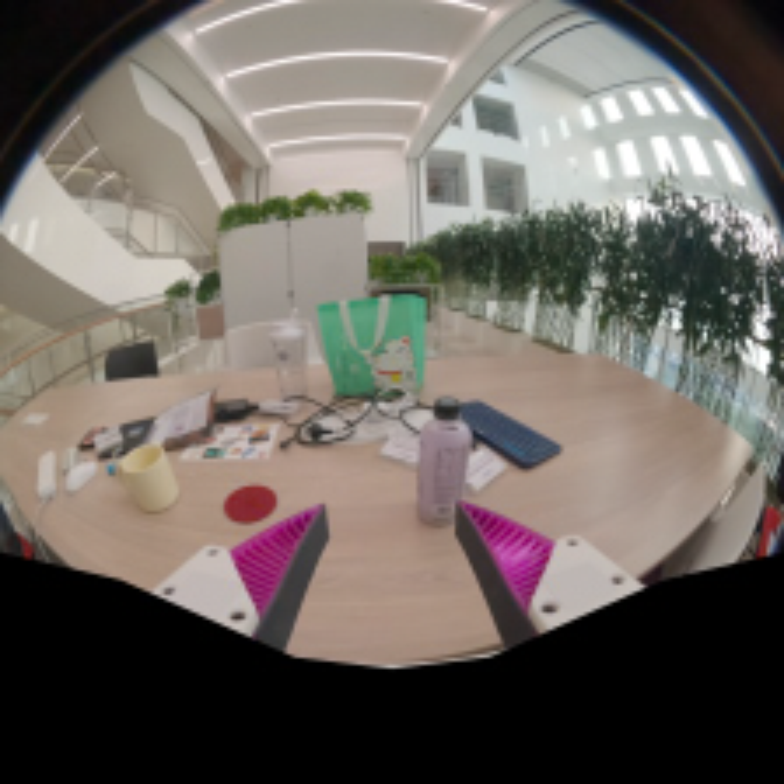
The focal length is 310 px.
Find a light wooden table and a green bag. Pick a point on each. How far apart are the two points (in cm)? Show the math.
Light wooden table: pixel (596, 439), depth ~ 56.3 cm
Green bag: pixel (365, 348), depth ~ 76.2 cm
Difference in the image plane ~ 56.3 cm
Depth difference = 76.2 - 56.3 = 19.9 cm
Straight-line distance = sqrt(difference in the image plane**2 + depth difference**2) = sqrt(56.3**2 + 19.9**2) = 59.7 cm
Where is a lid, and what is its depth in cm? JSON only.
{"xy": [446, 407], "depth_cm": 35.5}
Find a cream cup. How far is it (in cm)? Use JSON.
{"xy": [148, 477], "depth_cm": 33.9}
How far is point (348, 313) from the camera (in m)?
0.74
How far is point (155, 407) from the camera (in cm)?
74.5
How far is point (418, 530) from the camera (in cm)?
37.5
